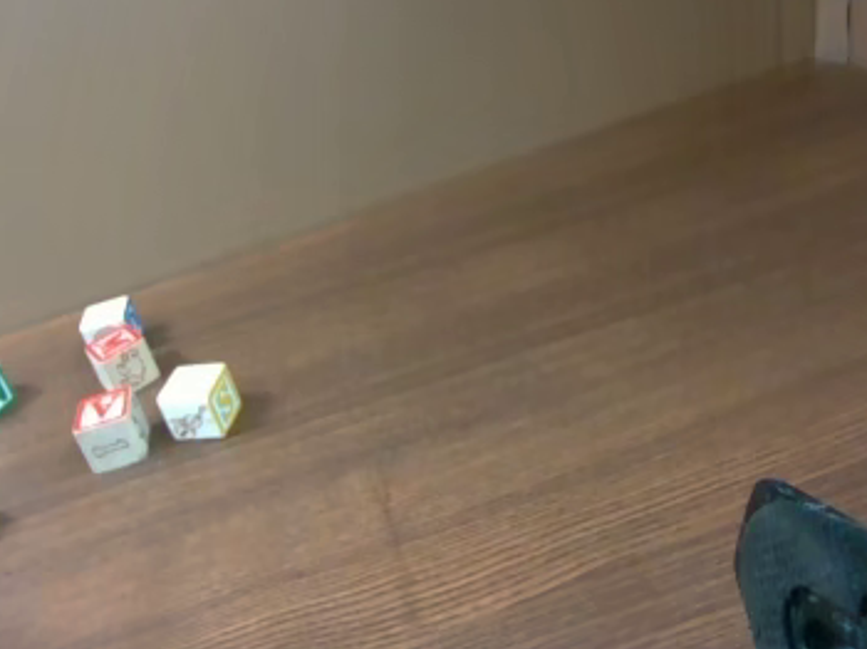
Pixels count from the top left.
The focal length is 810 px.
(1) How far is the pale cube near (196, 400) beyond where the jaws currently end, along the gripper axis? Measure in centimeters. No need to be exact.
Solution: 27cm
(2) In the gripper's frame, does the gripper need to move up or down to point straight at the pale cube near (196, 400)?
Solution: down
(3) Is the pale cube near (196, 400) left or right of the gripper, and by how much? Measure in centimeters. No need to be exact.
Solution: 8cm left
